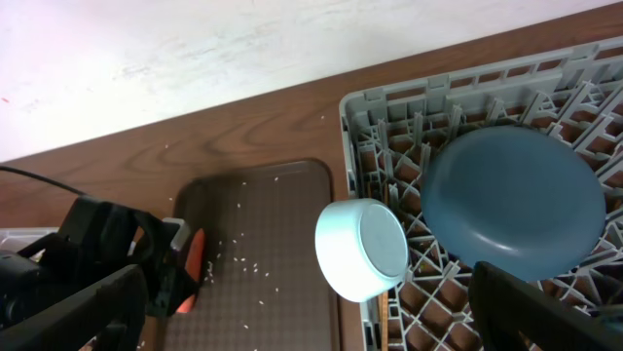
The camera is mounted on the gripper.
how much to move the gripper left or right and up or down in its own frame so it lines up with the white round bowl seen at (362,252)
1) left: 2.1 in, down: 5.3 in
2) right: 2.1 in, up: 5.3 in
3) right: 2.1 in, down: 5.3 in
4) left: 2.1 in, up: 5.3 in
3)
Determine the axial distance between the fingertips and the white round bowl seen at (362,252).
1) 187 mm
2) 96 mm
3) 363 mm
1)
